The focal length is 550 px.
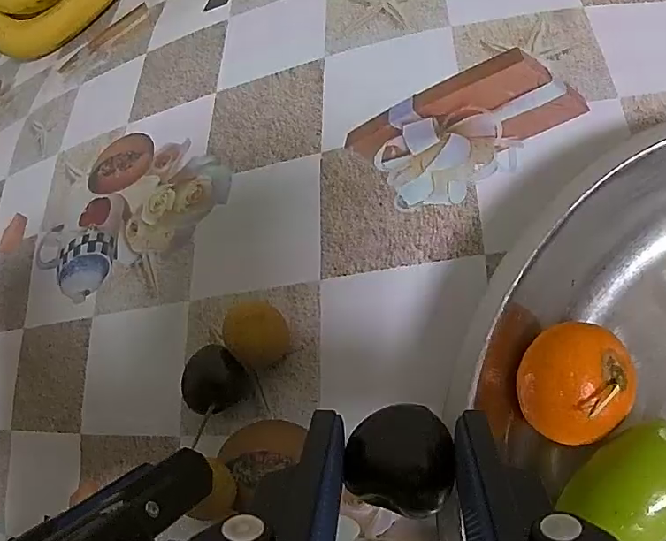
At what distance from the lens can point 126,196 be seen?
0.931 ft

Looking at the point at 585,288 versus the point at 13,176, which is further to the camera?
the point at 13,176

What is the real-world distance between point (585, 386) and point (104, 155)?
29.1 centimetres

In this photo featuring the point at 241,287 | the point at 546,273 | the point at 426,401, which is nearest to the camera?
the point at 546,273

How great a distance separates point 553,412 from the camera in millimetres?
138

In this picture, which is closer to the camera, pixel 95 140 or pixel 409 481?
pixel 409 481

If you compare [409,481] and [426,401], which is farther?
[426,401]

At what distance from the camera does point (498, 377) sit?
5.96 inches

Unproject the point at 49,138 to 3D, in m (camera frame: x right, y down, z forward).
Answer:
(-0.208, -0.096, 0.348)

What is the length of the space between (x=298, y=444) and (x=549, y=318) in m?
0.101

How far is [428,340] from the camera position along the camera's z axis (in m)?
0.190

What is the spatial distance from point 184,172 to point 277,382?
126mm

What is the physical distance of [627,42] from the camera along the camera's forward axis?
200mm

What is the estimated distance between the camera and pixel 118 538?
0.112 meters

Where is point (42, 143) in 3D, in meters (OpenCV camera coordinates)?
(-0.215, -0.093, 0.350)

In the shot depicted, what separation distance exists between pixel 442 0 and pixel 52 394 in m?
0.288

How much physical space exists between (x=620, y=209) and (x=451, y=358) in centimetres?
7.8

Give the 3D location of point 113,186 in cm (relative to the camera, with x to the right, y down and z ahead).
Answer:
(-12.7, -4.8, 29.3)

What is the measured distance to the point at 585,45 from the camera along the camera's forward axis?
0.208 m

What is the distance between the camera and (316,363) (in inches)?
8.02

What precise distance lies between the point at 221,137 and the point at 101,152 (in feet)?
0.314

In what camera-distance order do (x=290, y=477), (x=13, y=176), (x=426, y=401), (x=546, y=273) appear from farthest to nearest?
1. (x=13, y=176)
2. (x=426, y=401)
3. (x=546, y=273)
4. (x=290, y=477)

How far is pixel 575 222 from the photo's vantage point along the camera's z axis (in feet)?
0.512
